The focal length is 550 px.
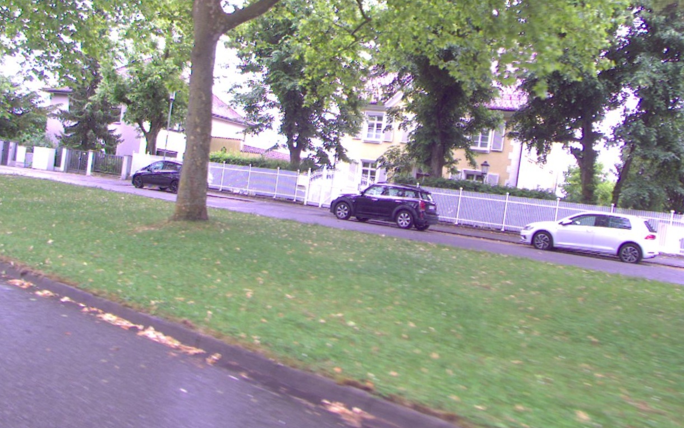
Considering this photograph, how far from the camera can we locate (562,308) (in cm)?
716

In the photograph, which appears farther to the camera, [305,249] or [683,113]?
[683,113]

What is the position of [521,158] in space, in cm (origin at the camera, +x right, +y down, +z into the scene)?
(1076, -320, 3236)

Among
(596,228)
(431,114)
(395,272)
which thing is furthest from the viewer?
(431,114)

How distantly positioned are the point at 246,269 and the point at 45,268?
8.48 feet

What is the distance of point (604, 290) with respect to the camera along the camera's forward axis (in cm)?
866

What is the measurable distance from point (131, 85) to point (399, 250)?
1076 inches

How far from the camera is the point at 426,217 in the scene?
20.2 m

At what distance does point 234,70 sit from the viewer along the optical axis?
31.0m

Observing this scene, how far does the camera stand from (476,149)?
33474 mm

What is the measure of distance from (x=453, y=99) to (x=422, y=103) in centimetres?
470

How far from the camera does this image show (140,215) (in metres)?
13.0

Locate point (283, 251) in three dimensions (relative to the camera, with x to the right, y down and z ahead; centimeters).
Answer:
(-103, 65, 1003)

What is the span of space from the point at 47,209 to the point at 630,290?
1268cm

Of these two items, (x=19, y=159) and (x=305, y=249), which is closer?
(x=305, y=249)

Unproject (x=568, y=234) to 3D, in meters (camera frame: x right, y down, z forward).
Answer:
(7.23, 0.63, 17.23)

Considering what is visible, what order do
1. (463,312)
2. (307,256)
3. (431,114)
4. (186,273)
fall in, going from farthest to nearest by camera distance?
(431,114) → (307,256) → (186,273) → (463,312)

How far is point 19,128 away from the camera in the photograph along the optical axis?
47019 mm

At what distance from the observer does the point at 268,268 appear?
8469mm

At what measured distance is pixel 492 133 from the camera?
33.1m

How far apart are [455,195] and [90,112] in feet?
95.5

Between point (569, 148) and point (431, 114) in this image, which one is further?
point (431, 114)

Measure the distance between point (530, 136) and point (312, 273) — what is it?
65.1 feet
